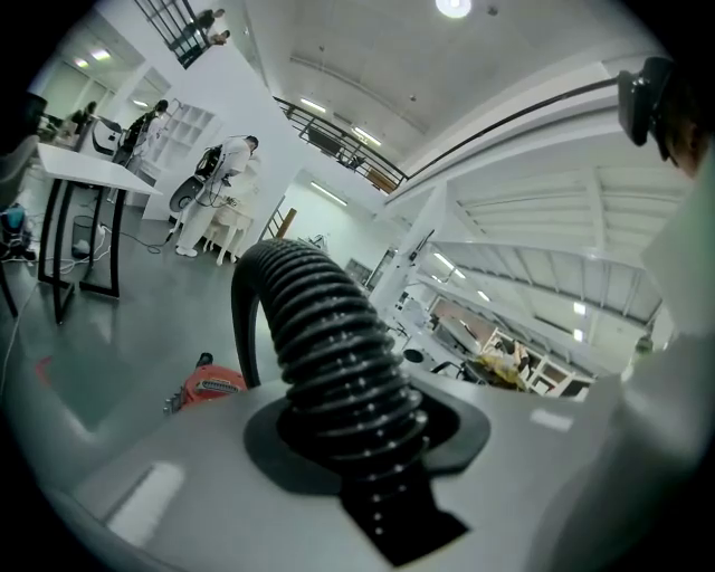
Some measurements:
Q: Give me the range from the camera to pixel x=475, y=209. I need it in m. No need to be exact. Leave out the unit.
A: 2.2
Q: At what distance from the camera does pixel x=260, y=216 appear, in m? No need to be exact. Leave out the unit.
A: 2.3
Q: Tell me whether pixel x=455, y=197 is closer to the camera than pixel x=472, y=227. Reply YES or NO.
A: YES
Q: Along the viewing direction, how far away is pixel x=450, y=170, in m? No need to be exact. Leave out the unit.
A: 1.7
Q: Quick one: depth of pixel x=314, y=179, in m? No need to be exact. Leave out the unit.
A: 4.5
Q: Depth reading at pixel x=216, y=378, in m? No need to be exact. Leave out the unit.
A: 0.4
